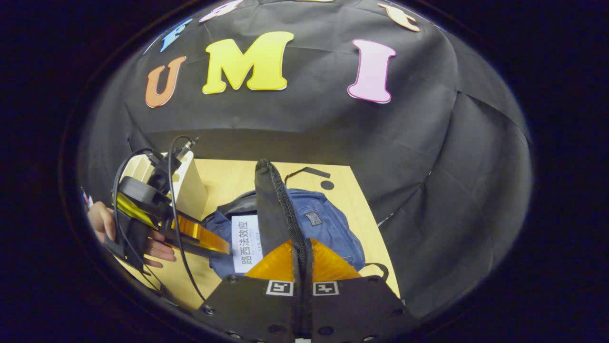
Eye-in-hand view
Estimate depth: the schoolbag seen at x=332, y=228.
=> Roughly 411 mm from the viewpoint.
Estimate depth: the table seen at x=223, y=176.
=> Roughly 610 mm from the viewpoint.
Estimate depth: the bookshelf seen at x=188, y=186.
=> Roughly 355 mm from the viewpoint.
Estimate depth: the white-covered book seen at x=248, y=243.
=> Roughly 363 mm from the viewpoint.
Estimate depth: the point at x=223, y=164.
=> Roughly 674 mm from the viewpoint.
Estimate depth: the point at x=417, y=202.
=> Roughly 706 mm from the viewpoint.
